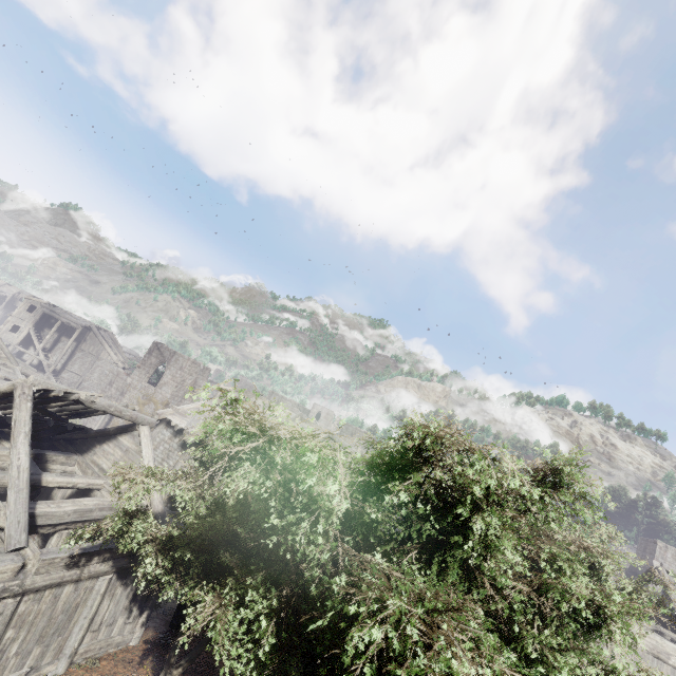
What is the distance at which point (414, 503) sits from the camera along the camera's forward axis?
4.66 meters

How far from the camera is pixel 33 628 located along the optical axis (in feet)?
28.3

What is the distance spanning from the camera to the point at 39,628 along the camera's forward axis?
28.8 feet

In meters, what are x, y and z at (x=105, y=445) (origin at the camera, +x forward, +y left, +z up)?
(15.05, 10.37, -4.77)

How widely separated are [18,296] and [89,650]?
81.2 m

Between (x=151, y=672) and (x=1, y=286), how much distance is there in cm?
8210

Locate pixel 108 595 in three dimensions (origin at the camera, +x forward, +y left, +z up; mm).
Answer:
(10281, 6988, -7823)

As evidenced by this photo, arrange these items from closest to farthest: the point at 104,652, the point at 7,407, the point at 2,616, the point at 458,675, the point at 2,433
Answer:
1. the point at 458,675
2. the point at 2,616
3. the point at 104,652
4. the point at 7,407
5. the point at 2,433

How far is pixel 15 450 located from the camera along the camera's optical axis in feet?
31.8

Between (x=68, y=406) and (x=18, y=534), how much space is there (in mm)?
5684

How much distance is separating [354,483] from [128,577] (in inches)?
423

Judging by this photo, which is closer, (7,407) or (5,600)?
(5,600)

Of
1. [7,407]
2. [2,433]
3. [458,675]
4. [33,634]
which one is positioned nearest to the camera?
[458,675]

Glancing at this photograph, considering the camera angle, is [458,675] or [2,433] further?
[2,433]

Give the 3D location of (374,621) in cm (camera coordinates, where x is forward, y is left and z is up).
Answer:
(335, -36, -281)

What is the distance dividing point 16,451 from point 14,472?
640mm

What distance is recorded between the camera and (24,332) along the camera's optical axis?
39.7 meters

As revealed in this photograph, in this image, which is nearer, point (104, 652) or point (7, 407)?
point (104, 652)

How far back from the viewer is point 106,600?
33.6ft

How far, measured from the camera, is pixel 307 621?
5.04 meters

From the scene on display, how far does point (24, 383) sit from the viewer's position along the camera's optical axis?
11.0 metres

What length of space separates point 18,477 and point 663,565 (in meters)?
29.9

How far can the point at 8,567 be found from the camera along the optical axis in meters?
7.89
